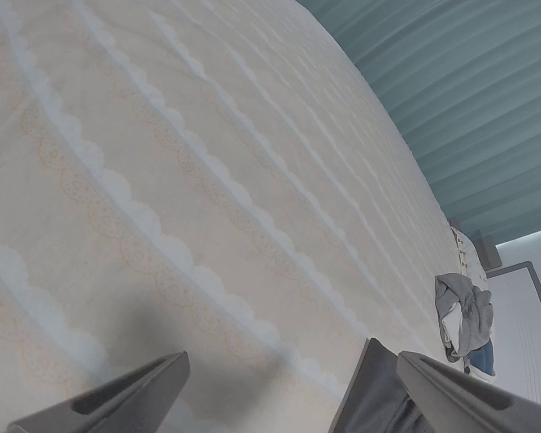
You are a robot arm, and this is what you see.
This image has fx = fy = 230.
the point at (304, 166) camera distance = 279 millimeters.
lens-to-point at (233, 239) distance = 172 millimeters.
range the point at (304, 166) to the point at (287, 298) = 166 millimeters.
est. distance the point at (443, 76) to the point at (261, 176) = 1536 millimeters.
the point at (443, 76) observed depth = 1030 millimeters.
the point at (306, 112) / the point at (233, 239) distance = 265 millimeters.
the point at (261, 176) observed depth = 222 millimeters.
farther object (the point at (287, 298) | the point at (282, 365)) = The point at (287, 298).
